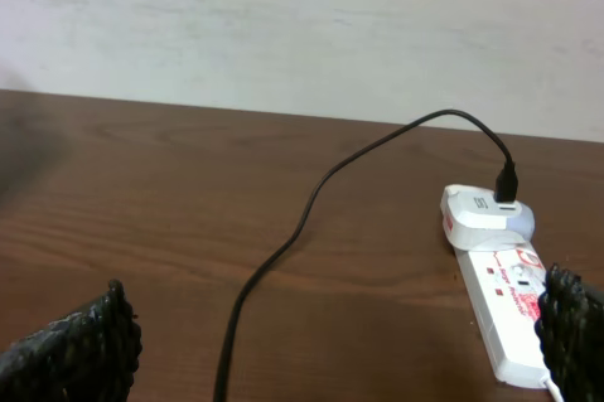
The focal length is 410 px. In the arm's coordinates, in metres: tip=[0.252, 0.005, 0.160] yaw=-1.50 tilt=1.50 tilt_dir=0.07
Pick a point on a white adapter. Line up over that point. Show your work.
White adapter: at (487, 226)
Going straight down, the gripper lands: below the image
Error right in the image: about 0.133 m
Error up in the image: about 0.201 m
Image right, in the arm's axes = (cos(yaw), sin(yaw)) = (cos(-1.50), sin(-1.50)) = (0.071, -0.997)
Image up, in the arm's axes = (-sin(yaw), cos(yaw)) = (0.997, 0.071)
Move = error right * image right + error up * image up = 0.133 * (0.071, -0.997) + 0.201 * (0.997, 0.071) = (0.210, -0.118) m
Target = tip + move = (0.252, 0.005) + (0.210, -0.118) = (0.462, -0.113) m
Distance to move = sqrt(0.210^2 + (-0.118)^2) = 0.241 m
Lined up already (within 0.02 m)? 0.241 >= 0.02, so no
